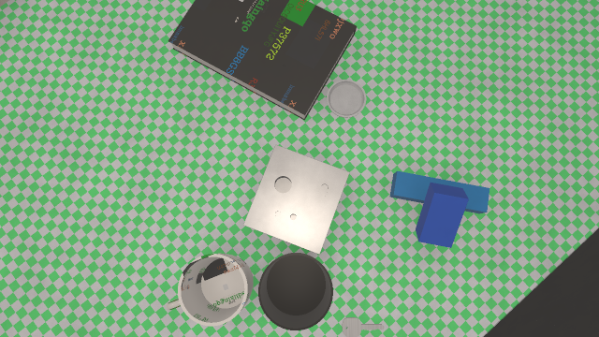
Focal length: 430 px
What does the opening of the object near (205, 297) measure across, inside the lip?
Around 3.0 inches
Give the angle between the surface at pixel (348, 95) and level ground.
Around 0 degrees
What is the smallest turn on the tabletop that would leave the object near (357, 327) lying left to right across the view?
Around 0 degrees
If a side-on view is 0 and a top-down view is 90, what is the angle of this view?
Around 80 degrees
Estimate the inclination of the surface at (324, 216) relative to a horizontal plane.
Around 0 degrees
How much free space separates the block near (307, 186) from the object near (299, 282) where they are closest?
Around 0.2 inches
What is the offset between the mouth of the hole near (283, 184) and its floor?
Around 0.6 inches
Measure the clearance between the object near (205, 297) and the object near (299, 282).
Around 0.5 inches
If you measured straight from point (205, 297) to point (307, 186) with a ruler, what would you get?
Around 8.4 inches
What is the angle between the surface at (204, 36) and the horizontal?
Around 0 degrees
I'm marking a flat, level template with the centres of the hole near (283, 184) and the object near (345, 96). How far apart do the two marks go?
Around 6.5 inches
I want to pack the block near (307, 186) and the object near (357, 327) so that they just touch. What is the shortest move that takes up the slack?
Around 3.8 inches
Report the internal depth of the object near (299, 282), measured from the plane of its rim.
Around 3.6 inches
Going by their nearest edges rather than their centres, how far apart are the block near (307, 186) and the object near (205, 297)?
Around 1.7 inches
